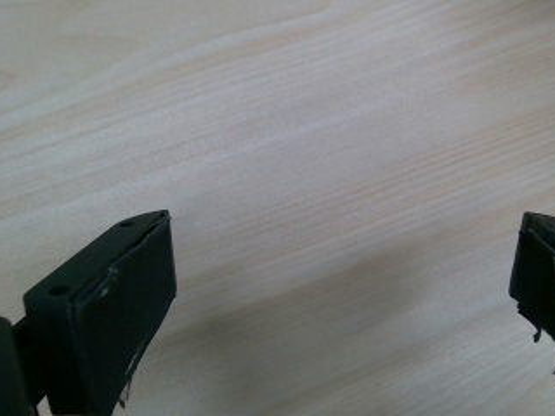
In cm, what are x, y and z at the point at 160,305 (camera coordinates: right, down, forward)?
(-2.6, 2.2, 8.8)

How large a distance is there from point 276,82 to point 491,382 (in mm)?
126

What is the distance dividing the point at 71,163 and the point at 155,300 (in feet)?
0.231

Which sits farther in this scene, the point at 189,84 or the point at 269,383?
the point at 189,84

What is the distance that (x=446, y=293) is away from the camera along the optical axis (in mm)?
122

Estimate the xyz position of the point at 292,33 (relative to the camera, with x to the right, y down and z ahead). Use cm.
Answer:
(0.6, -6.6, 14.3)

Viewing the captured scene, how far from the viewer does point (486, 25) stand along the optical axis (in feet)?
0.480

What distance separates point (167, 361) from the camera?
0.117m

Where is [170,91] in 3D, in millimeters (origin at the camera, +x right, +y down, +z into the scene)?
(-37, -42, 137)

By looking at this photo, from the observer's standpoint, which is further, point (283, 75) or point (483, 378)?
point (283, 75)

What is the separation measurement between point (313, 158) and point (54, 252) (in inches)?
3.49

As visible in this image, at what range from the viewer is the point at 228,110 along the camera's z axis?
0.136m

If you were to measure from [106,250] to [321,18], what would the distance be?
4.68 inches

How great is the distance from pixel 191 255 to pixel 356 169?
2.48 inches

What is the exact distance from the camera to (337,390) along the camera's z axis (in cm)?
11.5

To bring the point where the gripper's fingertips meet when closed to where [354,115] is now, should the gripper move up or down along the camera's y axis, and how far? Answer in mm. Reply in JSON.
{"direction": "up", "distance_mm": 42}

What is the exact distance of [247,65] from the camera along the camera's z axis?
0.458ft

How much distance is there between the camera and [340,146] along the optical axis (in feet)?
0.437

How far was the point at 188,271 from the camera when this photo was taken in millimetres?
123

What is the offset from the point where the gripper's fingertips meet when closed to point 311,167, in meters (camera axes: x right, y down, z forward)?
(-0.007, -0.022, 0.019)

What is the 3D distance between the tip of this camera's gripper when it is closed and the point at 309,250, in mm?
17

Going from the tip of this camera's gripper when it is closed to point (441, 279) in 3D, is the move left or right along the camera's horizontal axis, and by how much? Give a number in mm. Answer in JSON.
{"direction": "right", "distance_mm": 36}

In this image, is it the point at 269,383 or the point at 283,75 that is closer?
the point at 269,383

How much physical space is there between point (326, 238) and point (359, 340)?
35mm

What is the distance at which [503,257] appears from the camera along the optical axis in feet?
0.412
